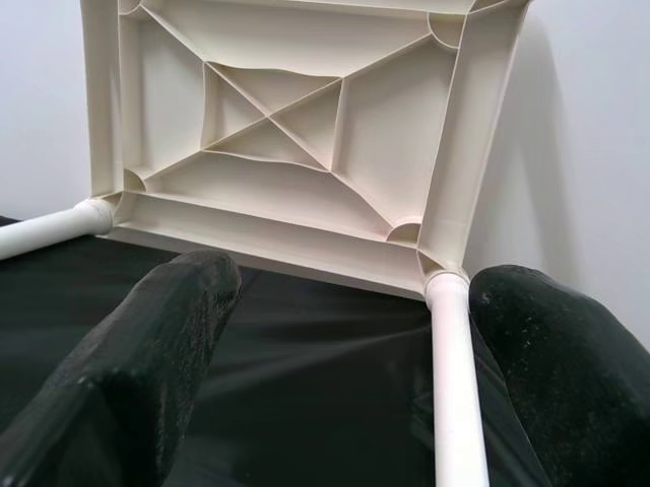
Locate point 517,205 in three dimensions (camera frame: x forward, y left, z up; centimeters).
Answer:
(47.2, -22.5, 3.6)

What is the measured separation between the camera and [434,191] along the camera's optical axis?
0.42 m

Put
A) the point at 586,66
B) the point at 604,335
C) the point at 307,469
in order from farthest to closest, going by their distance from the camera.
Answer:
the point at 586,66 → the point at 307,469 → the point at 604,335

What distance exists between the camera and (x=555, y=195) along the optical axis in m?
0.47

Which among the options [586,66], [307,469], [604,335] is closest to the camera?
[604,335]

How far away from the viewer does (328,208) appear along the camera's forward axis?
1.493ft

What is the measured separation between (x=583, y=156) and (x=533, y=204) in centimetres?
7.1

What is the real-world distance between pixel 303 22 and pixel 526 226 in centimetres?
33.5

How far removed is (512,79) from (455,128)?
0.10 m

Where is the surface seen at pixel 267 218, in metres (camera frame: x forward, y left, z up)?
(0.464, 0.061, 0.020)

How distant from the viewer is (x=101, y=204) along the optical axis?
51.0 cm

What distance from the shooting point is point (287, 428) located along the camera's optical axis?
0.25 m

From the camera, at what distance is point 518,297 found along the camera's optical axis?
0.273 feet

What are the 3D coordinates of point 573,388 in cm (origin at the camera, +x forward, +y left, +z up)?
(6.5, -4.0, -2.4)

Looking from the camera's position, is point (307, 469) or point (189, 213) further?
point (189, 213)

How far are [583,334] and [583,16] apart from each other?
1.540 feet

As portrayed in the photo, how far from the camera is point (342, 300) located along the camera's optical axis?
427mm

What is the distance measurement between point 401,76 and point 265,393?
32.2 centimetres

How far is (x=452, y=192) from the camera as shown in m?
0.42

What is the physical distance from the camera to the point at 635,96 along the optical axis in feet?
1.40

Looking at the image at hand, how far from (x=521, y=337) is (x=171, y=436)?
2.58 inches

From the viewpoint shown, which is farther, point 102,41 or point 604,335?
point 102,41

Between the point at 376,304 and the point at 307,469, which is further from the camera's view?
the point at 376,304
